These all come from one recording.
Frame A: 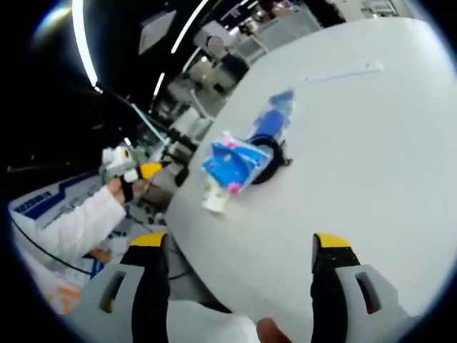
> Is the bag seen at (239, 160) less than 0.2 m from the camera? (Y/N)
N
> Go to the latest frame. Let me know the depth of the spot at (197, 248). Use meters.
0.336 m
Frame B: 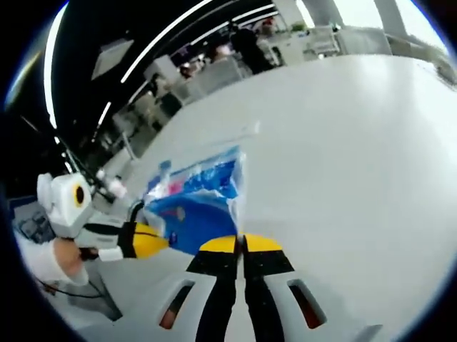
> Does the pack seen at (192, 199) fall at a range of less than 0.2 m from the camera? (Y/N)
Y
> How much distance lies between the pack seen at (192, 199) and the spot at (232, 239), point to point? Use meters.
0.059 m
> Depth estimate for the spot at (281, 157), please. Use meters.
0.276 m
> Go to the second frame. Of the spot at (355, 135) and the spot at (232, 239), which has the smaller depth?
The spot at (232, 239)
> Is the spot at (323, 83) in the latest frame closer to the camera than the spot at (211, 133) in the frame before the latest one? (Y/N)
Y
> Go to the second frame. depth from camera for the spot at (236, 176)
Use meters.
0.135 m
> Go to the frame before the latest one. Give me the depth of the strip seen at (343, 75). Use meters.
0.262 m
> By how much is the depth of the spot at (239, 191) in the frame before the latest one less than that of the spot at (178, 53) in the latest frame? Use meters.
2.233 m
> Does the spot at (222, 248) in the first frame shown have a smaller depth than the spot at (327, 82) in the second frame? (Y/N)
Y
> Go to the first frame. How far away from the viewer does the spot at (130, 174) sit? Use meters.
0.272 m
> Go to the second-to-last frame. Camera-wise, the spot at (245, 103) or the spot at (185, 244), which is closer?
The spot at (185, 244)
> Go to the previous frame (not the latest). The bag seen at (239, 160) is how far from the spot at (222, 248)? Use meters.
0.186 m
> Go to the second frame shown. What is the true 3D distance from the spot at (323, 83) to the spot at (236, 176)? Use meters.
0.479 m
